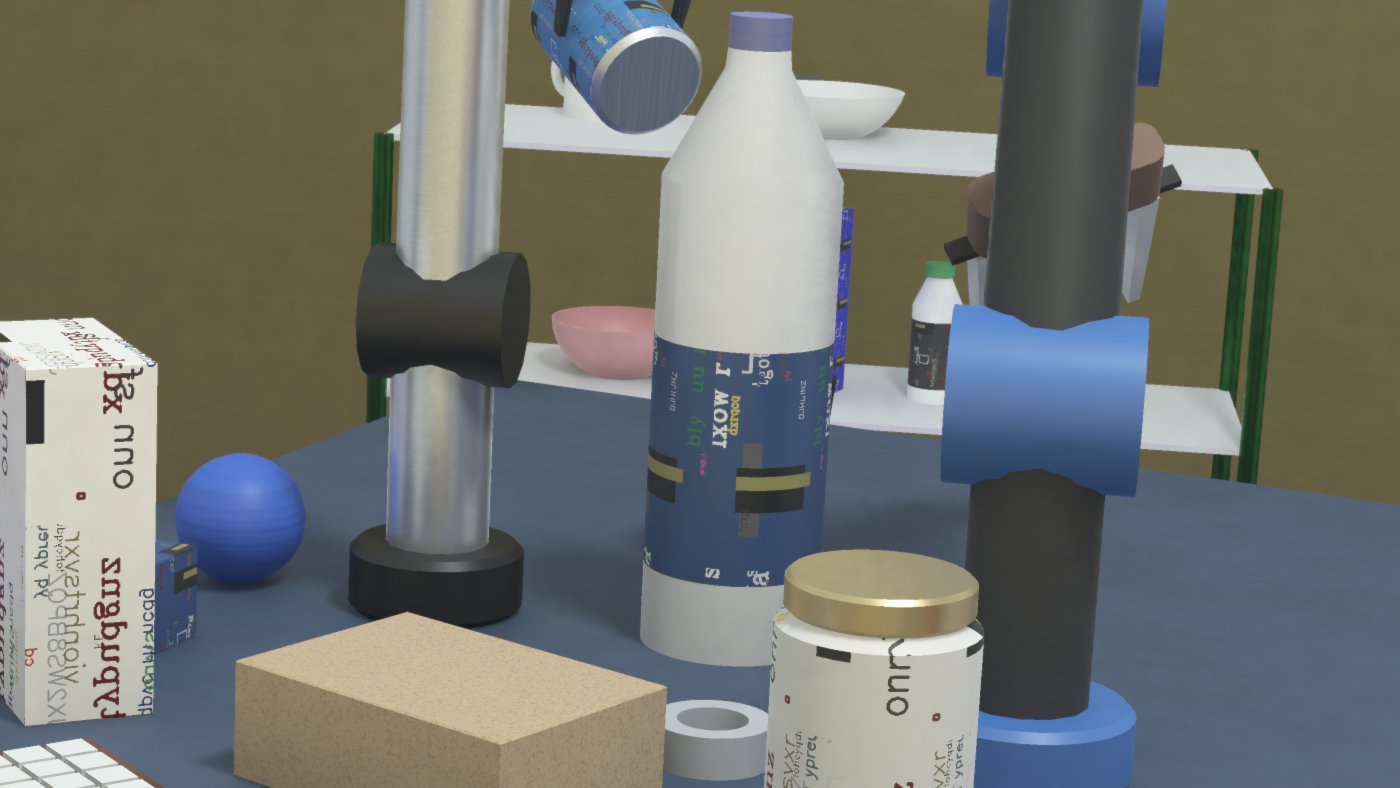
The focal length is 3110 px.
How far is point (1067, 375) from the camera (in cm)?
129.9
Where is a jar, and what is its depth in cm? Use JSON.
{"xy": [874, 673], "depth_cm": 115.7}
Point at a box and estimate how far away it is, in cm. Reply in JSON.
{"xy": [441, 714], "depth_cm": 125.2}
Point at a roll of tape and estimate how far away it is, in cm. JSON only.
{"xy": [714, 740], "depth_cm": 134.1}
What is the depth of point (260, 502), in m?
1.574
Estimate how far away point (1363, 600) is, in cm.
168.1
